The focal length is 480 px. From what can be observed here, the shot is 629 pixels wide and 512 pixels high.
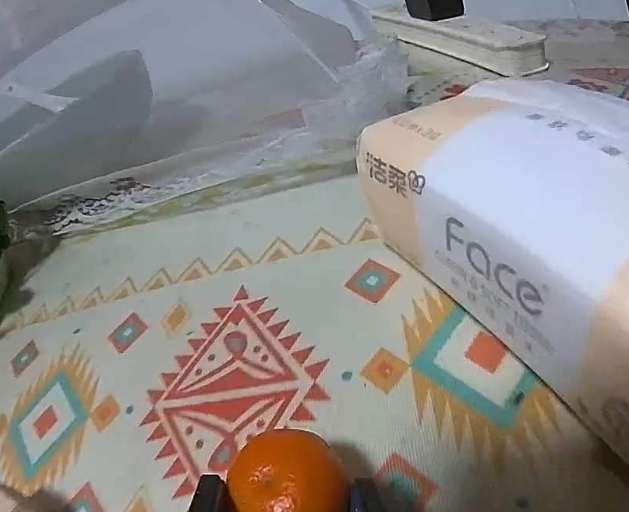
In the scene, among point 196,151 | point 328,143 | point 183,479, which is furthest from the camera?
point 196,151

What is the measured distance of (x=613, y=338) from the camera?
9.2 cm

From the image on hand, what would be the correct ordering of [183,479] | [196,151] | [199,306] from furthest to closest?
[196,151] → [199,306] → [183,479]

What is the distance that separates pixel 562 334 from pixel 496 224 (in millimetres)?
33

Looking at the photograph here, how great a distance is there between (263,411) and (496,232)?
96 mm

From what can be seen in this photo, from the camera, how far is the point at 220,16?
24.7 centimetres

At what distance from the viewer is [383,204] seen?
0.17 meters

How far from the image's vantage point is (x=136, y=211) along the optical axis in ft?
0.92

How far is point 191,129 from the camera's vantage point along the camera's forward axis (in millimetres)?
266

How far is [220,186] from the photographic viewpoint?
26.6 cm

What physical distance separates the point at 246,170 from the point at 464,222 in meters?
0.15

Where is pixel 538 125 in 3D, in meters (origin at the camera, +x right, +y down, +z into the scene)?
(0.068, -0.043, 0.133)

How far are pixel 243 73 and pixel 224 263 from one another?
0.349 ft

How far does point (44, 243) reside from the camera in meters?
0.32

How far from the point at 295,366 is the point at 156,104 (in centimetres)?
19.0

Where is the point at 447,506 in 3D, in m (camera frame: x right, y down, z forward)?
(0.038, 0.067, 0.116)

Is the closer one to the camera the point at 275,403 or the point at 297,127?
the point at 275,403

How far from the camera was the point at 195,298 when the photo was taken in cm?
21.4

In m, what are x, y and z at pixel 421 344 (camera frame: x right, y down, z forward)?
(0.037, 0.030, 0.162)

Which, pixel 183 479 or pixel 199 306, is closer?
pixel 183 479

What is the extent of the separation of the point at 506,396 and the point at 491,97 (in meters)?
0.10

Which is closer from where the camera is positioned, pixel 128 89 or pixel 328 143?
pixel 328 143

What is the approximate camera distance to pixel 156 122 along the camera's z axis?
272 mm
